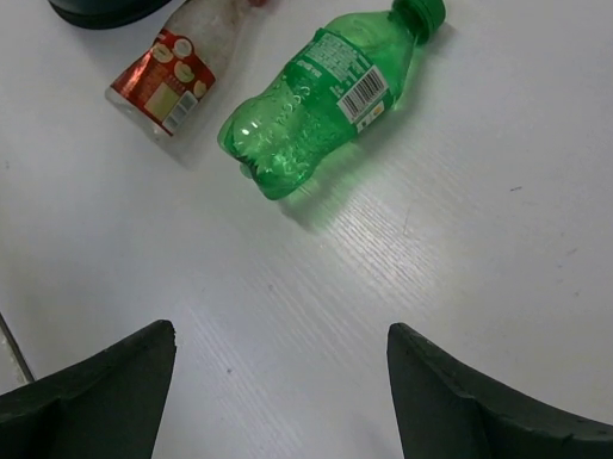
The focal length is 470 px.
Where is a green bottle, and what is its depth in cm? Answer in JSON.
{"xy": [316, 98], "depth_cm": 26.7}
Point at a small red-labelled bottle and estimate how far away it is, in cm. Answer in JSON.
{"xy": [173, 72], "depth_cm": 32.3}
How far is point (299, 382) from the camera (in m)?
0.294
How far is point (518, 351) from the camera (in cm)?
25.2
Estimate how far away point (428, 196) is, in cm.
28.6
